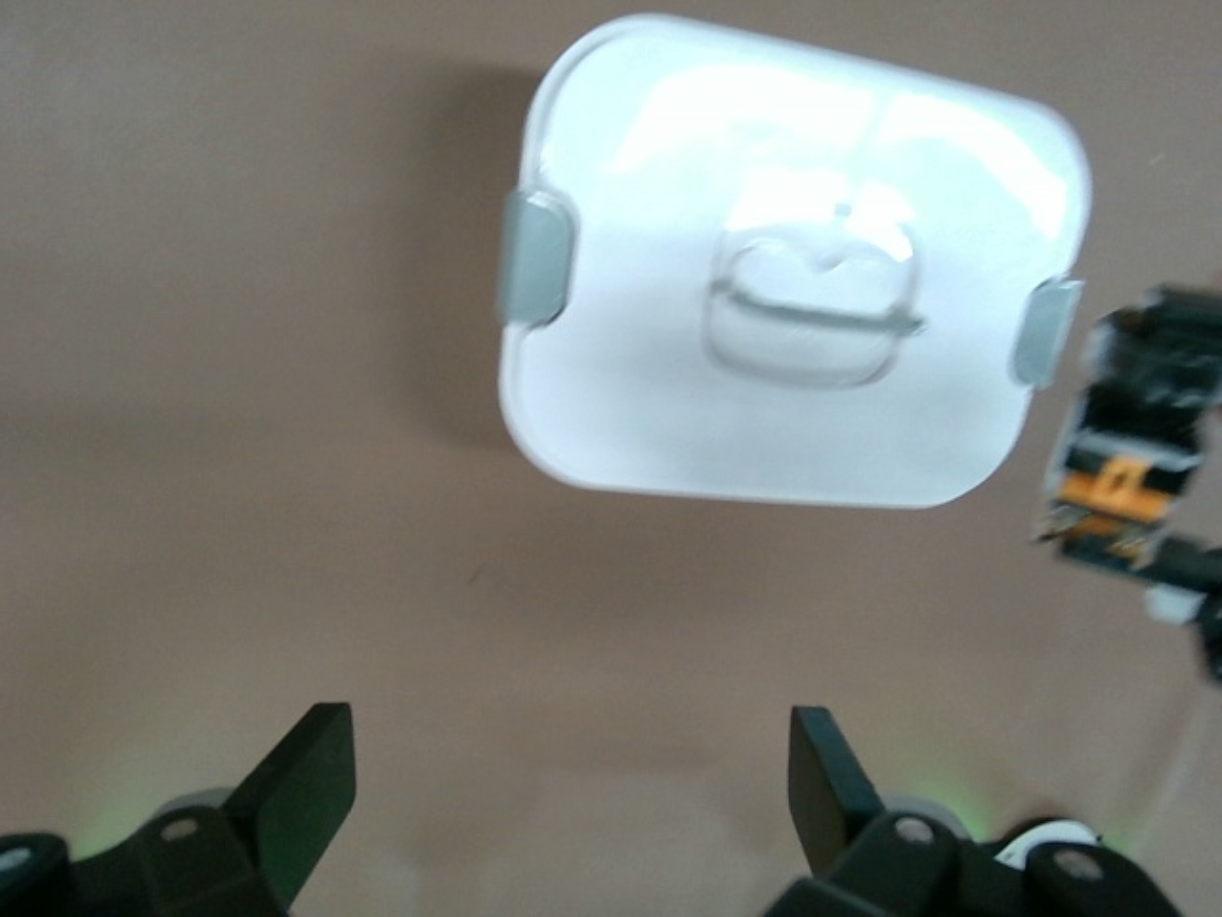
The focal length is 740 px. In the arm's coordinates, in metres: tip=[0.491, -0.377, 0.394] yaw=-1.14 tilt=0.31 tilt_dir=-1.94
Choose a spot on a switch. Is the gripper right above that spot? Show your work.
Switch: at (1112, 491)
Going straight down, the gripper lands at: (481, 391)
Gap right in the image ~ 0.129 m
Gap up in the image ~ 0.050 m (measured in the arm's xy plane; from this camera angle, the point appears below the landing spot)
Image right, in the arm's axes = (cos(yaw), sin(yaw)) = (cos(-1.14), sin(-1.14)) = (0.418, -0.909)
Image up, in the arm's axes = (-sin(yaw), cos(yaw)) = (0.909, 0.418)
Move = gap right * image right + gap up * image up = 0.129 * (0.418, -0.909) + 0.050 * (0.909, 0.418) = (0.099, -0.096) m
Target = tip + move = (0.491, -0.377) + (0.099, -0.096) = (0.590, -0.473) m
Distance to move = sqrt(0.099**2 + (-0.096)**2) = 0.138 m
Lined up (within 0.02 m)? 0.138 >= 0.02, so no
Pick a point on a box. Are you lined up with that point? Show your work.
Box: at (631, 384)
Going straight down, the gripper lands at: (481, 391)
Gap right in the image ~ 0.074 m
Gap up in the image ~ 0.030 m
Image right, in the arm's axes = (cos(yaw), sin(yaw)) = (cos(-1.14), sin(-1.14)) = (0.418, -0.909)
Image up, in the arm's axes = (-sin(yaw), cos(yaw)) = (0.909, 0.418)
Move = gap right * image right + gap up * image up = 0.074 * (0.418, -0.909) + 0.030 * (0.909, 0.418) = (0.058, -0.055) m
Target = tip + move = (0.491, -0.377) + (0.058, -0.055) = (0.549, -0.432) m
Distance to move = sqrt(0.058**2 + (-0.055)**2) = 0.080 m
Lined up (within 0.02 m)? 0.080 >= 0.02, so no
